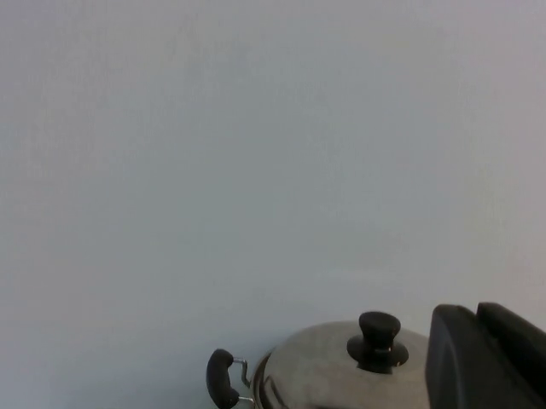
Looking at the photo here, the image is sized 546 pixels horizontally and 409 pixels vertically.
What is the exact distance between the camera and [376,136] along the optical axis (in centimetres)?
52.1

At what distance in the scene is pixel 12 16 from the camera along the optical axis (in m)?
0.475

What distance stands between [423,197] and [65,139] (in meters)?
0.368

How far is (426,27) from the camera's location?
0.495 meters

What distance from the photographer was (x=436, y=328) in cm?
11.1

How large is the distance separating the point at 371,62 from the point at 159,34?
0.666 ft

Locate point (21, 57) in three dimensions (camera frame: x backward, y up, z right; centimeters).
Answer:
(-48.5, 14.4, -23.2)

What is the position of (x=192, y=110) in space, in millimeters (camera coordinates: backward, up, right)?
(-505, 99, -76)

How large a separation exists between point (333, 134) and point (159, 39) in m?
0.189

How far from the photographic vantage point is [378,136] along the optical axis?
1.711ft

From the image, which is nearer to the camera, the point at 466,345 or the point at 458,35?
the point at 466,345

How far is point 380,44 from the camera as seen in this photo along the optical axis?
1.631 ft

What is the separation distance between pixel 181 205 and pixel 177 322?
134 mm

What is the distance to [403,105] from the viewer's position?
1.687 ft

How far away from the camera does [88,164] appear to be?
0.516 meters

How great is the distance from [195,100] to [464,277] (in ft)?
1.140

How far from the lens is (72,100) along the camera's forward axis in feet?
1.636

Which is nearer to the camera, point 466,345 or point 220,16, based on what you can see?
point 466,345

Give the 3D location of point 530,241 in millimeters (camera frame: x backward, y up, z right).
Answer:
(-568, -33, 284)

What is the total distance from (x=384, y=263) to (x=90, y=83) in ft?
1.158

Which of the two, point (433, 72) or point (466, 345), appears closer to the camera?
point (466, 345)
